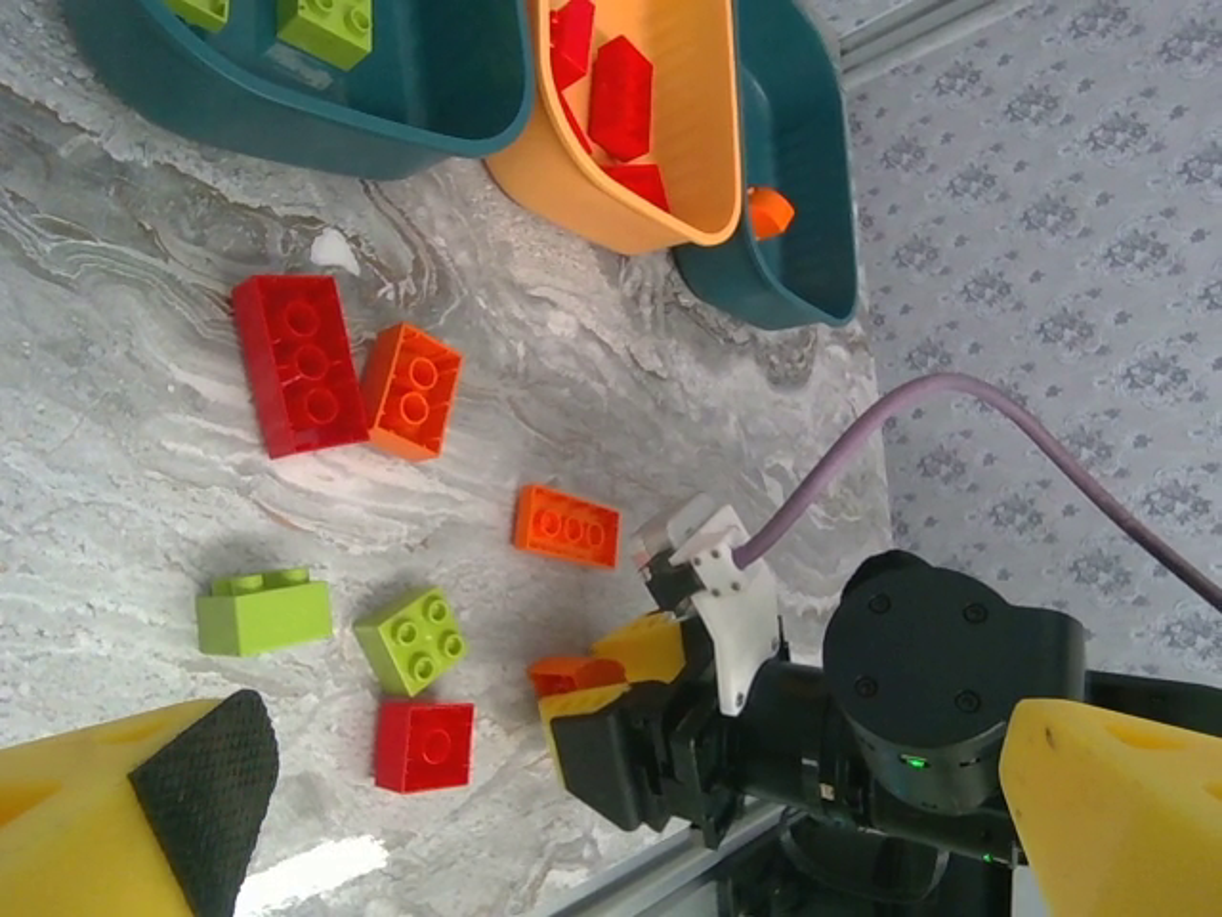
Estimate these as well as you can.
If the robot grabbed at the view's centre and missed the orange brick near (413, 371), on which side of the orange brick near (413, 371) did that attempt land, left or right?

right

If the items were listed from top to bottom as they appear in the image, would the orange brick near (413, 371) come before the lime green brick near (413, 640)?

yes

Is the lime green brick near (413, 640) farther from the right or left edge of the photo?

right

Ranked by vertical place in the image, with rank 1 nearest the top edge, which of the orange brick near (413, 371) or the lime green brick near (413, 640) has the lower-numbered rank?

the orange brick

